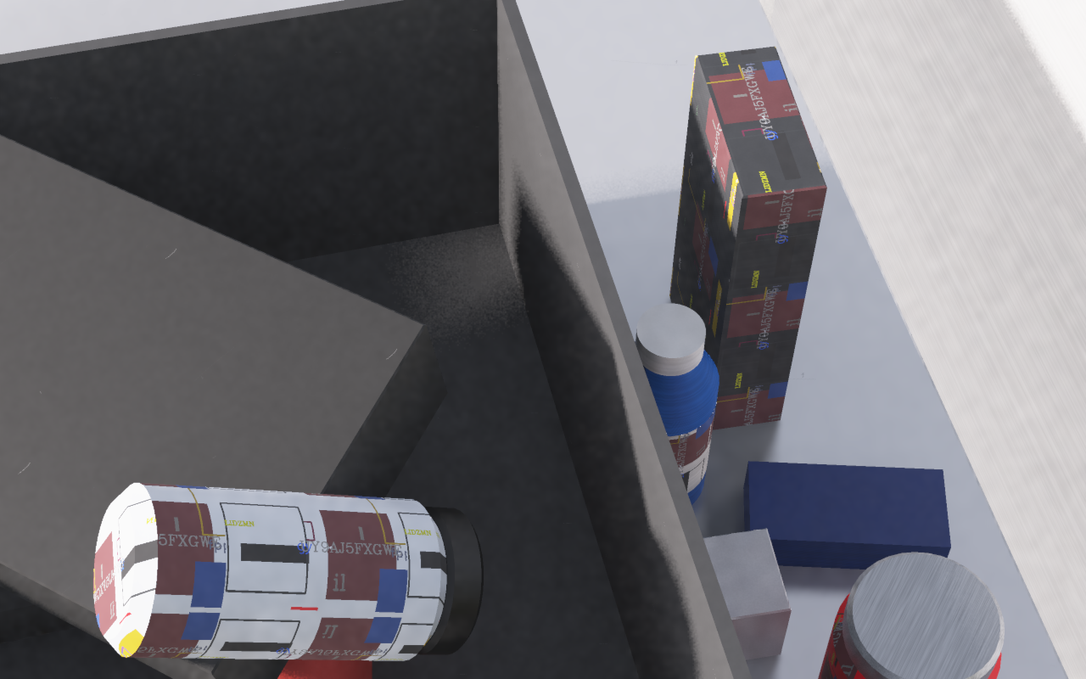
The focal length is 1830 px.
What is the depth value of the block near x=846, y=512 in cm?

84.3 cm

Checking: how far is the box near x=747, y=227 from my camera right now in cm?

77.7 cm

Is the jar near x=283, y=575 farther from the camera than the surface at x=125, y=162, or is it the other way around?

the surface at x=125, y=162

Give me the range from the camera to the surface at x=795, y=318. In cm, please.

83.5 cm

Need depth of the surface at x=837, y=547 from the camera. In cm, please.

83.6 cm

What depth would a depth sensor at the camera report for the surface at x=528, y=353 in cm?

92.1 cm

